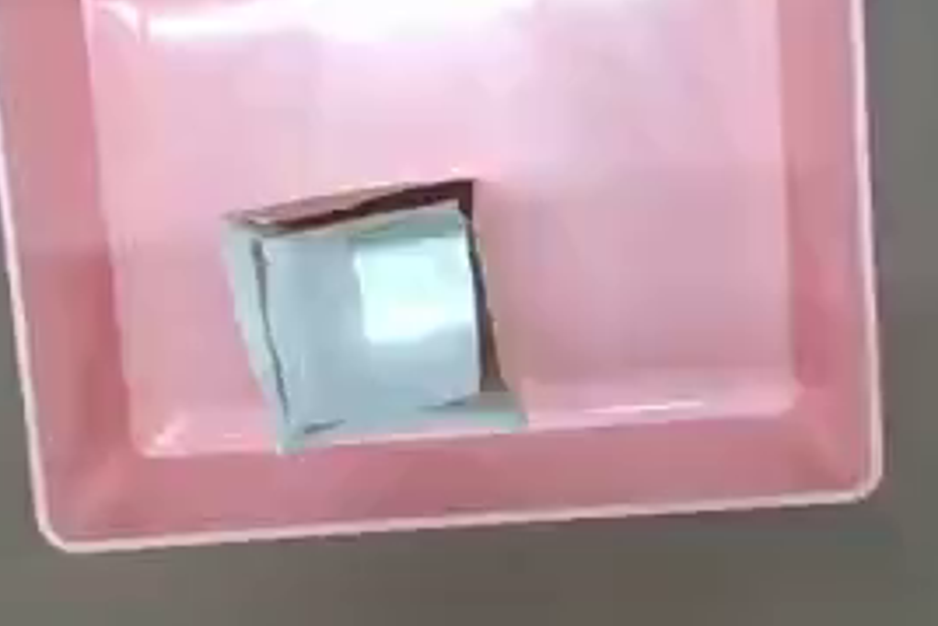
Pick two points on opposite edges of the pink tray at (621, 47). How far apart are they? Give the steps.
Physical span ~ 32.2 cm
Edges: (9, 241), (867, 169)
Span in pixels = sqrt((867 - 9)**2 + (241 - 169)**2) = 861 px
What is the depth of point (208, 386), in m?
0.61
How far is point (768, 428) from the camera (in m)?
0.59
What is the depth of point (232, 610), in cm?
62.8
